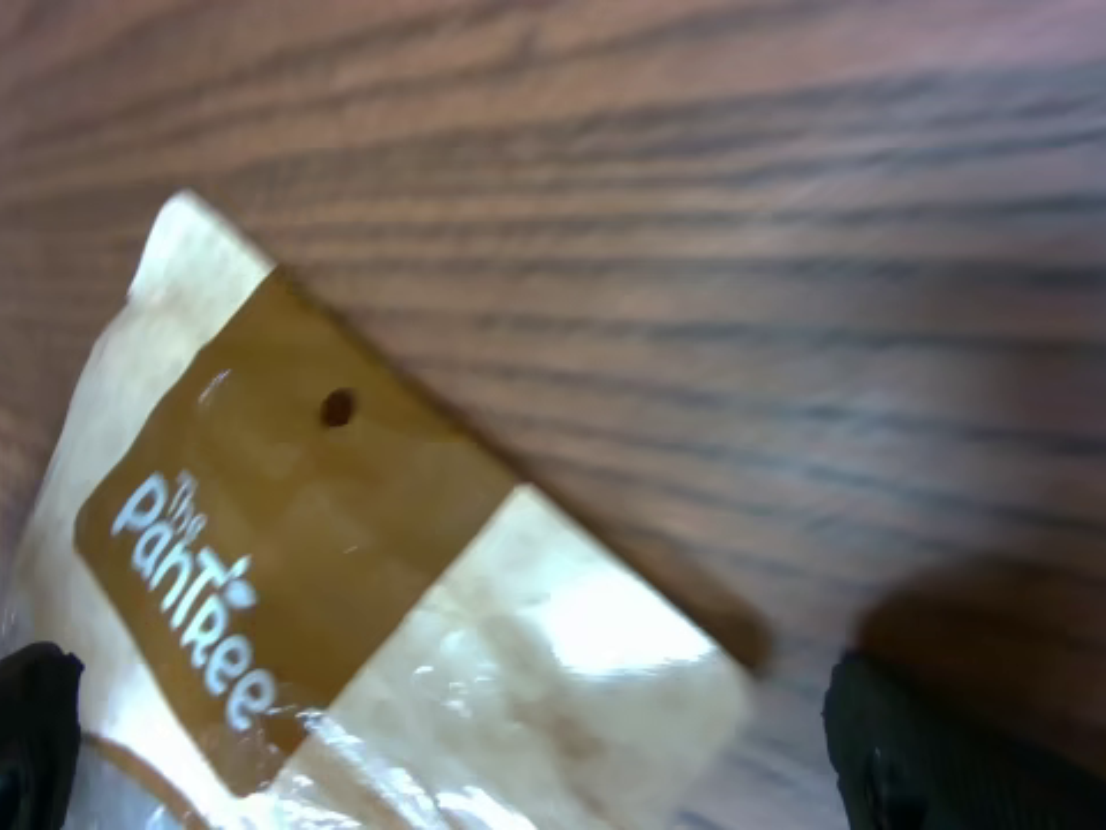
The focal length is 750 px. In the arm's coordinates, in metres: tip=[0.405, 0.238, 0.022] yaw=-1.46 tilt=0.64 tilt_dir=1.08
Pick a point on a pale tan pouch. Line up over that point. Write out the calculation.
Pale tan pouch: pixel (381, 655)
Spot straight below the gripper: (561, 621)
Error right in the picture ~ -0.031 m
Error up in the picture ~ -0.011 m
Picture right, in the arm's axes = (cos(yaw), sin(yaw)) = (cos(-1.46), sin(-1.46)) = (0.111, -0.994)
Picture up, in the arm's axes = (-sin(yaw), cos(yaw)) = (0.994, 0.111)
Move = error right * picture right + error up * picture up = -0.031 * (0.111, -0.994) + (-0.011) * (0.994, 0.111) = (-0.014, 0.030) m
New position = tip + move = (0.405, 0.238) + (-0.014, 0.030) = (0.391, 0.268) m
Length of the move = sqrt((-0.014)**2 + 0.030**2) = 0.033 m
Lined up before the move (within 0.02 m)? 0.033 >= 0.02, so no
